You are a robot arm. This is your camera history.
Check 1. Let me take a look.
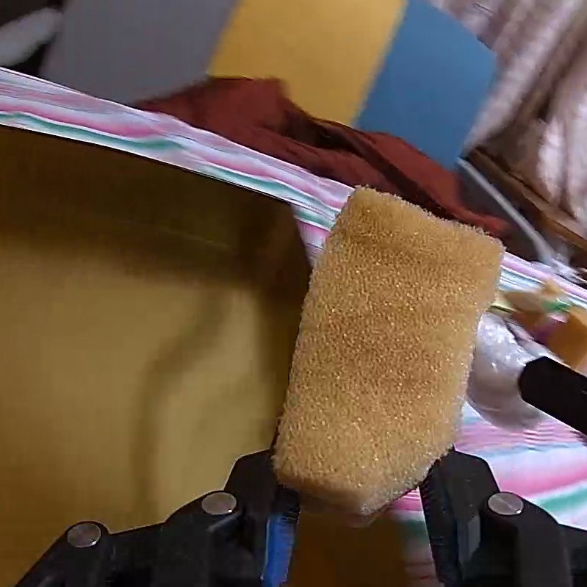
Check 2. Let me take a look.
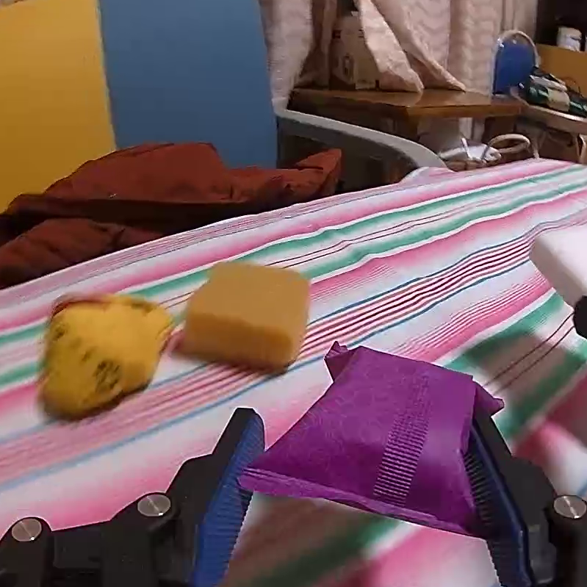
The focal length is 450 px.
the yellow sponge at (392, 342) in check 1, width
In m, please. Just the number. 0.035
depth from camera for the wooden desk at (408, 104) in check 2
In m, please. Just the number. 0.947
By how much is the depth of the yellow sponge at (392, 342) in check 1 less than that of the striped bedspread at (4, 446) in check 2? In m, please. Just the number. 0.077
